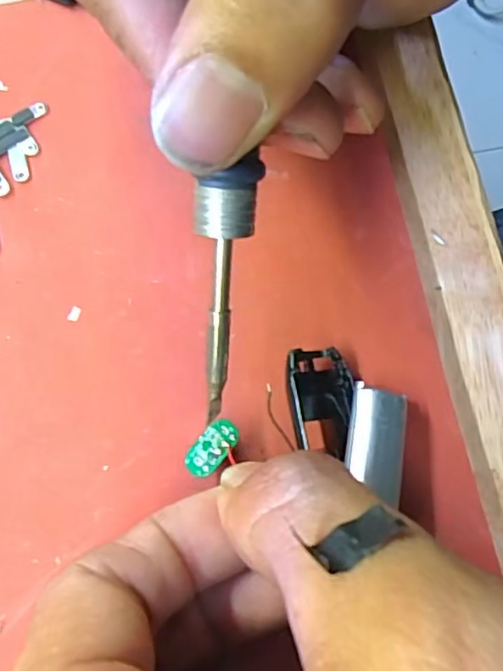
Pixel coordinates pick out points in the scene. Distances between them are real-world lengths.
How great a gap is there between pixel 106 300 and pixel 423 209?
86mm

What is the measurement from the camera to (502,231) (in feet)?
0.963

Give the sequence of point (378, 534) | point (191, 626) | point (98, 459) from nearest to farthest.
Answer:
point (378, 534) → point (191, 626) → point (98, 459)

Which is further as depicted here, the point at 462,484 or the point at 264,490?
the point at 462,484

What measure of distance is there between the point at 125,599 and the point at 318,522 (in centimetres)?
3.6

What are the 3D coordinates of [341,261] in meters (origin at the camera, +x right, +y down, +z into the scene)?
(0.022, -0.018, 0.145)

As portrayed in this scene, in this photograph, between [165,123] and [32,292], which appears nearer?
[165,123]

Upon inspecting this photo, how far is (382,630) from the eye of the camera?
6.4cm

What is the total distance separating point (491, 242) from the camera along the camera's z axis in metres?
0.154

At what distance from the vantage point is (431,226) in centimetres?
15.5

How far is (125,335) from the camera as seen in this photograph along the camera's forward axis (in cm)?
14.2

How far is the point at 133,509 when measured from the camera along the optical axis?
134 mm

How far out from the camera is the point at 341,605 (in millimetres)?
70

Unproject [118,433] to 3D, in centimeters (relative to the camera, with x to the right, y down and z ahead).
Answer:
(-3.1, 2.3, 13.8)

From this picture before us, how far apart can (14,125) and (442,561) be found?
144 millimetres

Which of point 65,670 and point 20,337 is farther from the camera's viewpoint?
point 20,337

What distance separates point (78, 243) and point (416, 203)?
0.089 m

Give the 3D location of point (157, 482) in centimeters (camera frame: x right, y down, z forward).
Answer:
(-2.1, 3.3, 13.5)

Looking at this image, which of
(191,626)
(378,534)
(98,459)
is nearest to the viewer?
(378,534)

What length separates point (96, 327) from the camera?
0.143 metres

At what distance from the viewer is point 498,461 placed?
0.143 metres

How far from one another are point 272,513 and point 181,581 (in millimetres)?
32

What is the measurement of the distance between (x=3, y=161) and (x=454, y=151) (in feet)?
0.397
